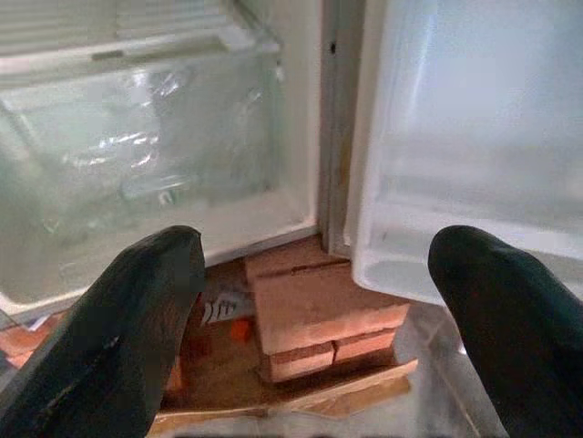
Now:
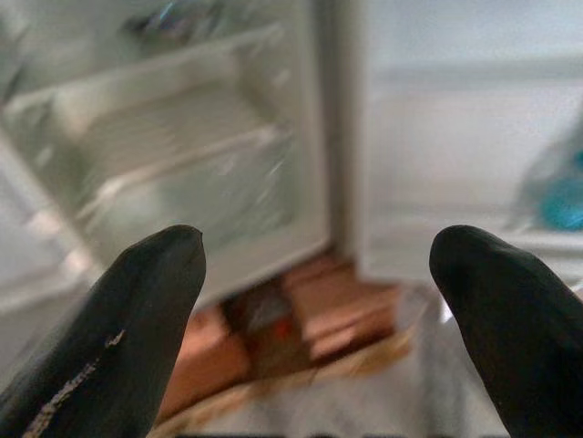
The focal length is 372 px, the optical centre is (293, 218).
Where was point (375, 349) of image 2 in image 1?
[362, 384]
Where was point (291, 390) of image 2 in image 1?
[235, 420]
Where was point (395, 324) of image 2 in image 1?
[393, 352]
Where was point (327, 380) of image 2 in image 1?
[288, 415]
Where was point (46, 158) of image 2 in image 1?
out of view
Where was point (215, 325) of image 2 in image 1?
hidden
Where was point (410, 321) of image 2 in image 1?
[415, 349]
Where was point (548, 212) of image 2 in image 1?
out of view
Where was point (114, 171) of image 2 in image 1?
out of view
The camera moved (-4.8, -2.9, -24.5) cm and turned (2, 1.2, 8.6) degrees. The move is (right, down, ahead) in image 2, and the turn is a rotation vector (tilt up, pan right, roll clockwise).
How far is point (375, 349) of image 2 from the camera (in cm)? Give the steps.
Same point in image 1: (362, 384)
Lens distortion: small
Without the rotation = (362, 384) rotated by (-2, -1.2, -8.6) degrees = (380, 387)
Parallax in y = 387 - 349 = 38 px
Pixels from centre = 387 - 218 = 169 px
Depth = (focal length * move down - pixels from centre * move ahead) / parallax = (372 * (-2.9) - 169 * (-24.5)) / 38 = (-1078.8 - (-4140.5)) / 38 = 3061.7 / 38 = 80.6 cm
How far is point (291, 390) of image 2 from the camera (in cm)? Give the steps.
Same point in image 1: (235, 420)
Lens distortion: small
Without the rotation = (235, 420) rotated by (-2, -1.2, -8.6) degrees = (258, 445)
Parallax in y = 445 - 390 = 55 px
Pixels from centre = 445 - 218 = 227 px
Depth = (focal length * move down - pixels from centre * move ahead) / parallax = (372 * (-2.9) - 227 * (-24.5)) / 55 = (-1078.8 - (-5561.5)) / 55 = 4482.7 / 55 = 81.5 cm
